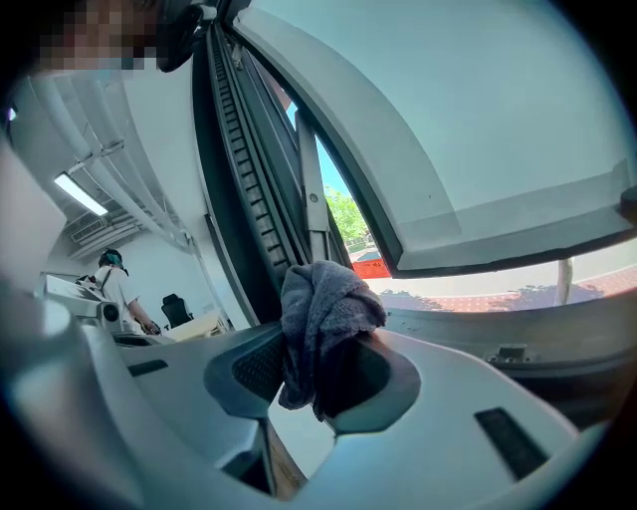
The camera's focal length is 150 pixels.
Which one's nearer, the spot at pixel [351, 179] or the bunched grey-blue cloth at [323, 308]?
The bunched grey-blue cloth at [323, 308].
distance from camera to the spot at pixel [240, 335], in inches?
2.7 in.
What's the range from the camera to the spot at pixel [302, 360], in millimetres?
79 mm.
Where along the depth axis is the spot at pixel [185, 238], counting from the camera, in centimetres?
259.2 cm.
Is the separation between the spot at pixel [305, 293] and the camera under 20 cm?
Yes.
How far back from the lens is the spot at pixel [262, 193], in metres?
0.128 m.
